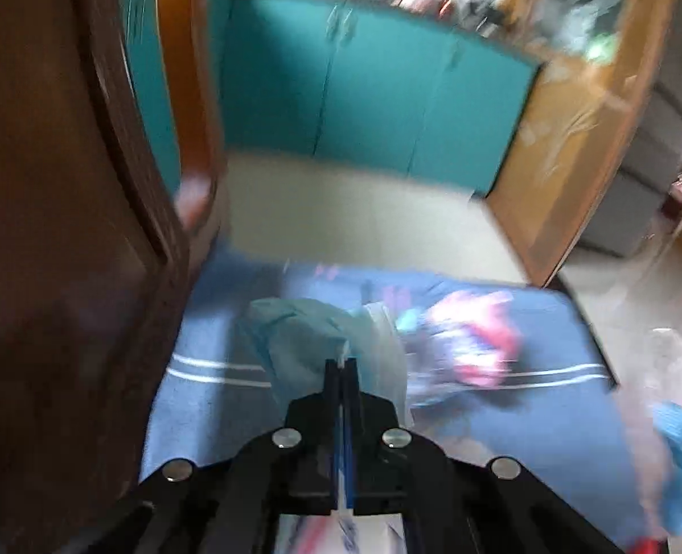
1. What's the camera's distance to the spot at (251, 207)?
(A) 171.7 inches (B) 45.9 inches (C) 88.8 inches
(B)
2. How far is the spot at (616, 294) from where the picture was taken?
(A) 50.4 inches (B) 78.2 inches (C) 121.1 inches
(A)
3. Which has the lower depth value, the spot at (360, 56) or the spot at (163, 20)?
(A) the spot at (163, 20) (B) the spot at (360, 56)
(A)
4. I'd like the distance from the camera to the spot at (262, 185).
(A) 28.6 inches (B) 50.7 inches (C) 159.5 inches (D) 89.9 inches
(B)
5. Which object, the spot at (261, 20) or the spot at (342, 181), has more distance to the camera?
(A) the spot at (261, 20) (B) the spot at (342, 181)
(B)
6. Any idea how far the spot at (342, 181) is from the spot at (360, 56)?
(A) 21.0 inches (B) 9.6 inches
(A)
